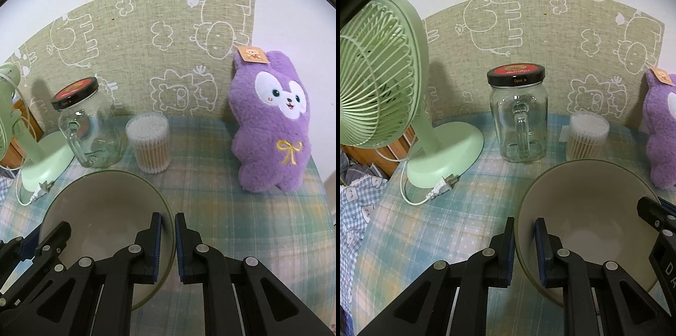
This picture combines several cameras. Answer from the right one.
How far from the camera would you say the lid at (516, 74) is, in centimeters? About 15.1 cm.
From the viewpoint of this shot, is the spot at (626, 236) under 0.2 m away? Yes.
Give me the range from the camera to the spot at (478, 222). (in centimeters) About 19.7 cm.
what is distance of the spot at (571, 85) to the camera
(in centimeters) About 25.8 cm.
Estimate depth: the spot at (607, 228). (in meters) About 0.119 m.
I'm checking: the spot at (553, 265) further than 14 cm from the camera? No.
